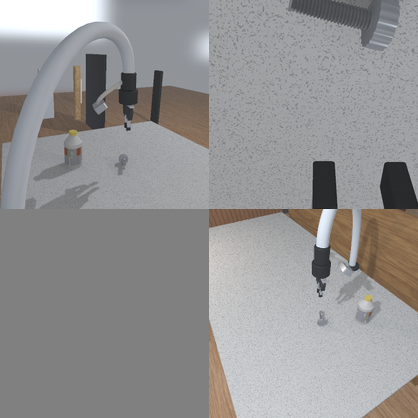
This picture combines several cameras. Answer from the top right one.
distance from fingertips to the bolt located at (370,21): 13.8 centimetres
